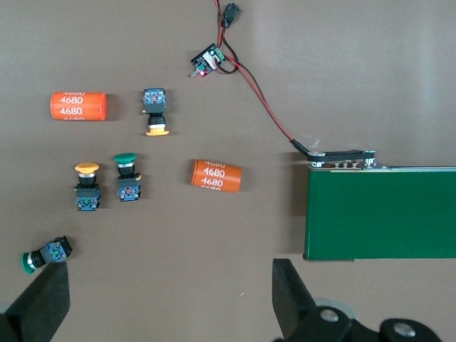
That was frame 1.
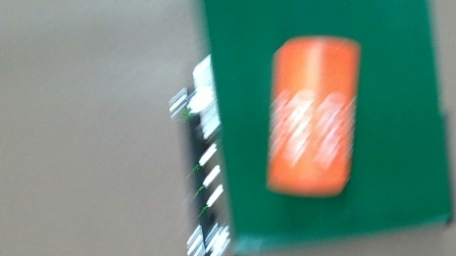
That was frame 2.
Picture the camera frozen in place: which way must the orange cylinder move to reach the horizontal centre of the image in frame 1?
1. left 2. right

2.

